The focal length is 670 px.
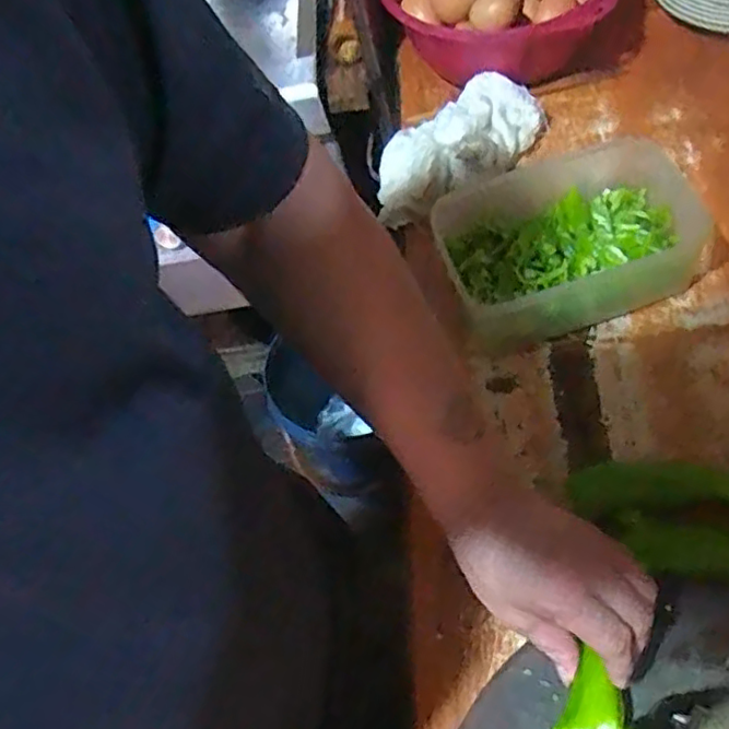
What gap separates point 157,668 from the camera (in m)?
0.27

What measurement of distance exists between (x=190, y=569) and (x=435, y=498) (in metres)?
0.17

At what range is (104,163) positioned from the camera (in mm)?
247

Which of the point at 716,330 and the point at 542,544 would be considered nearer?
the point at 542,544

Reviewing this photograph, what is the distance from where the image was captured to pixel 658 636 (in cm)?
40.0

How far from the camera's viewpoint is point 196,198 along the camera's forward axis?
36.1 centimetres

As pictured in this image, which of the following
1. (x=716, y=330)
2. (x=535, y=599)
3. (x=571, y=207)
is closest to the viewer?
(x=535, y=599)

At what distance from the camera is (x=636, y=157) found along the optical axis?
24.15 inches

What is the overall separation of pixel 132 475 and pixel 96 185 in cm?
9.9

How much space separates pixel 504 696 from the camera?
1.349 ft

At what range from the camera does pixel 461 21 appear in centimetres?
69.6

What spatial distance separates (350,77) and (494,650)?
28.90 inches

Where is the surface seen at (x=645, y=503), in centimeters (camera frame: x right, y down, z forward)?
(20.3, 10.0, 45.5)

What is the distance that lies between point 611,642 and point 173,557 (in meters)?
0.24

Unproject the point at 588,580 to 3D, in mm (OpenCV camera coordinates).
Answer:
(126, 121, 356)

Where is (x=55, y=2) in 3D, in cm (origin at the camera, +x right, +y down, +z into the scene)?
(-9.3, -11.2, 23.4)

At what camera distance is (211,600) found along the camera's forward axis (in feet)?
0.93

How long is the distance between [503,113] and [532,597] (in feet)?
1.77

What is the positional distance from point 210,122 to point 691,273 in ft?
1.42

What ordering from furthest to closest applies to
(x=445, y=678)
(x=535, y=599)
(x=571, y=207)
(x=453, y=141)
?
(x=453, y=141) > (x=571, y=207) > (x=445, y=678) > (x=535, y=599)

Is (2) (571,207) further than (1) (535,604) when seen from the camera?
Yes

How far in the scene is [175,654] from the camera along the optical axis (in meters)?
0.27
